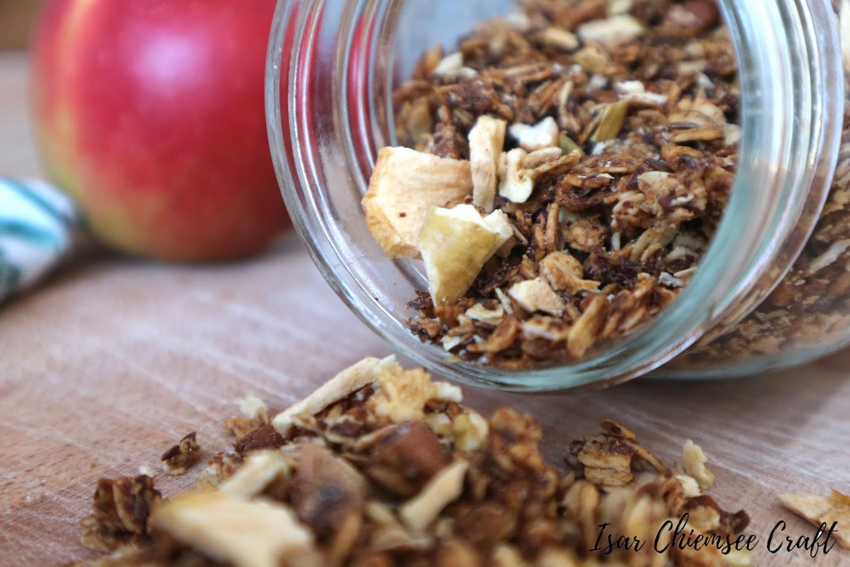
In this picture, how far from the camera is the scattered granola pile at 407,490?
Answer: Somewhere near 20.2cm.
